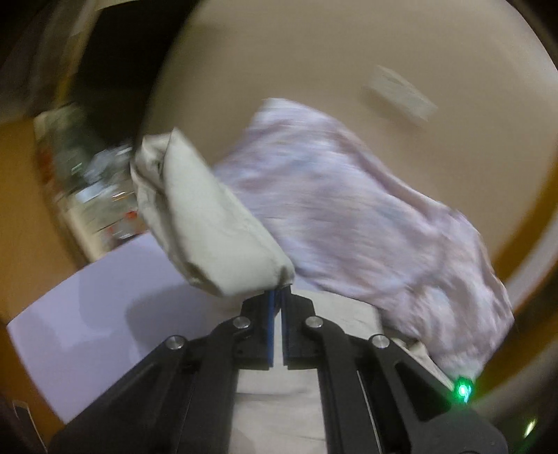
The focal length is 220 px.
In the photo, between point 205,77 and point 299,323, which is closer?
point 299,323

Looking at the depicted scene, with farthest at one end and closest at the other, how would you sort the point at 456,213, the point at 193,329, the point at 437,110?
the point at 456,213 > the point at 437,110 > the point at 193,329

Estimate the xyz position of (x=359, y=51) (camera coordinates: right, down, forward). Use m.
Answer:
(0.225, -0.487, 0.411)

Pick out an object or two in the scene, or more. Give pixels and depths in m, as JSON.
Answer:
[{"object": "pale lilac sheet", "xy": [105, 314], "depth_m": 0.191}, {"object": "pink-lilac duvet", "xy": [349, 210], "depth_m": 0.428}]

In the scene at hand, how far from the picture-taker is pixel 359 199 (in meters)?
0.425

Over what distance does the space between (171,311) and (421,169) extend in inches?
25.37

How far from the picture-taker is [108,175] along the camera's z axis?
526 millimetres

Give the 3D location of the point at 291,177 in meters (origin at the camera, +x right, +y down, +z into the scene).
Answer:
(0.027, -0.106, 0.445)

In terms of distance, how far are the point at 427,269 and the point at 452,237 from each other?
0.405ft

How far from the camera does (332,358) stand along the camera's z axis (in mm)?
60

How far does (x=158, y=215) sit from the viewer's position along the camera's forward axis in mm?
100

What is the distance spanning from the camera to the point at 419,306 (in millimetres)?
456

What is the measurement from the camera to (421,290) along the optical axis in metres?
0.474

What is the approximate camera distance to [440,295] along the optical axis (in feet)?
1.488

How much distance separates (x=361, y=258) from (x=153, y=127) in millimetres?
900

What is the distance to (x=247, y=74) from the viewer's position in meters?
0.536

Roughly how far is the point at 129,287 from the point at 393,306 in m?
0.560

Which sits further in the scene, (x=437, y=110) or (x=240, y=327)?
(x=437, y=110)
